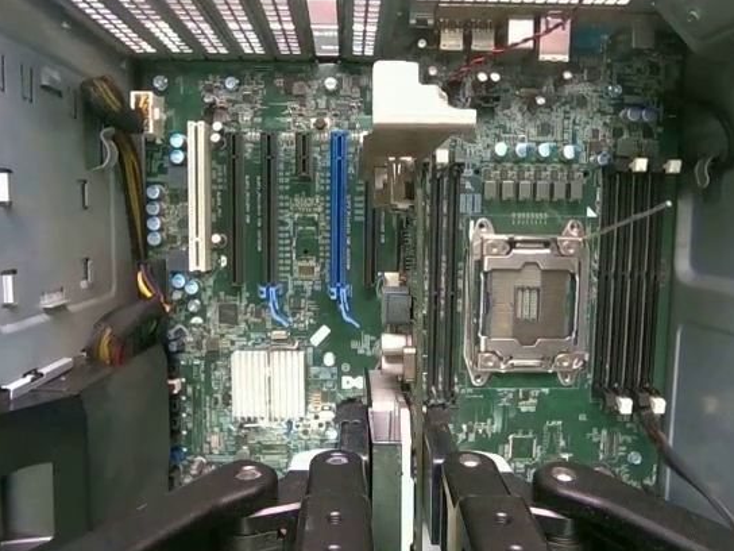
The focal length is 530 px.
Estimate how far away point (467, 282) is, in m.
0.322
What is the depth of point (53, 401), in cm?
20.0
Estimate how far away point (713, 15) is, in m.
0.241
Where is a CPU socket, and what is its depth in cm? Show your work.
Location: (526, 282)
Edges: (526, 235), (526, 373)
Apparent size = 373 − 235 = 138 px
Physical size ≈ 8.4 cm
Distance = focal length × physical size ÷ apparent size = 530 × 8.4 ÷ 138 = 32.3 cm
